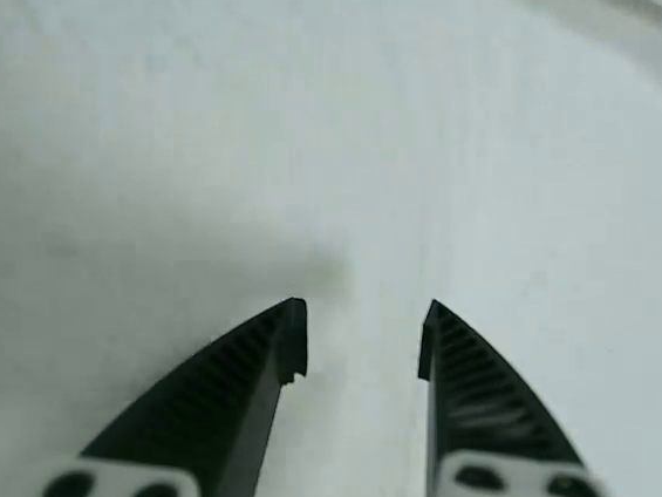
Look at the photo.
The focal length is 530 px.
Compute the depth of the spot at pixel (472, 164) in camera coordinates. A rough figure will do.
approximately 16 centimetres
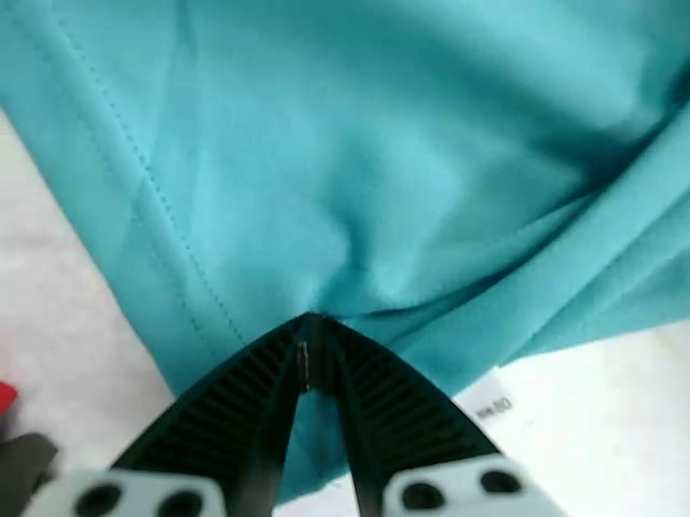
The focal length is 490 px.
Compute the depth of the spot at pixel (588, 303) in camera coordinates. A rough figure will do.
approximately 14 centimetres
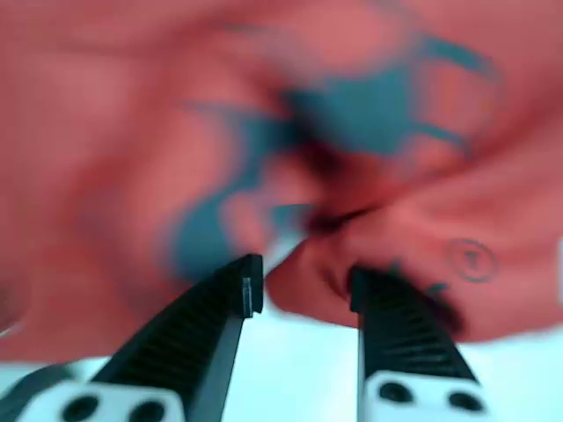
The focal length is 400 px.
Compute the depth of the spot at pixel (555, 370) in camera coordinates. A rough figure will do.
approximately 16 centimetres
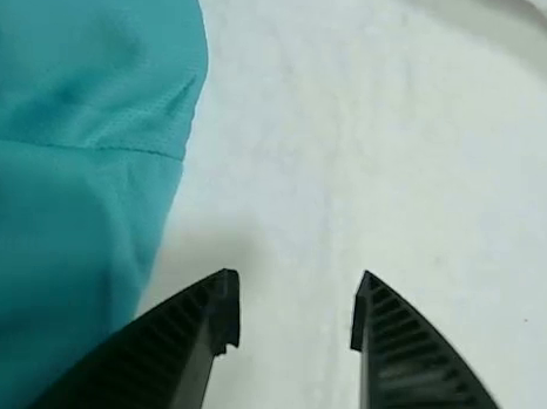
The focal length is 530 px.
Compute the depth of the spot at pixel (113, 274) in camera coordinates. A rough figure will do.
approximately 14 centimetres
